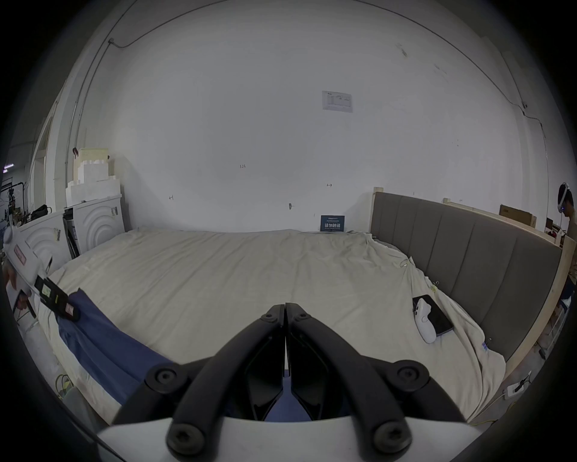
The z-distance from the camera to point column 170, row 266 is 62 cm.
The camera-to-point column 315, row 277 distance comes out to 60 cm.
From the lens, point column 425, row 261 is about 52 cm away.
